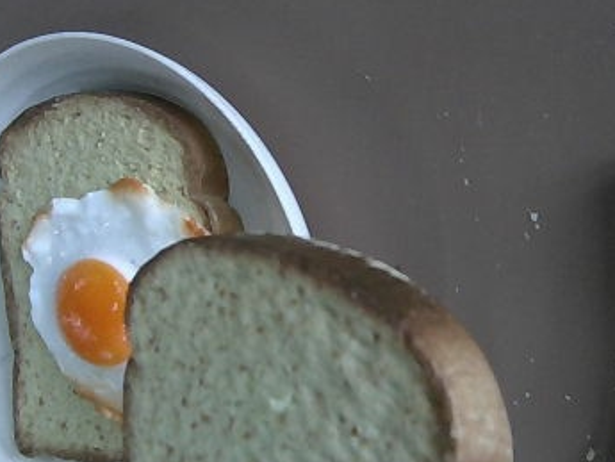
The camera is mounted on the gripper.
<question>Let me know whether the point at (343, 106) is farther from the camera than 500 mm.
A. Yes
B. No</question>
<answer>B</answer>
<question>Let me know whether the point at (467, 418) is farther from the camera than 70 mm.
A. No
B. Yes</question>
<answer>B</answer>
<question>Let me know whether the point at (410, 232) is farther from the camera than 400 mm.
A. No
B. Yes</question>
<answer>A</answer>
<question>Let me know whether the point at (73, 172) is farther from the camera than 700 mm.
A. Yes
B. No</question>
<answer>B</answer>
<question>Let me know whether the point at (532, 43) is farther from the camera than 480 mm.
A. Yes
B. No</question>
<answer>B</answer>
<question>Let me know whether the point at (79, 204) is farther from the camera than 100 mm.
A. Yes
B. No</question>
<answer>A</answer>
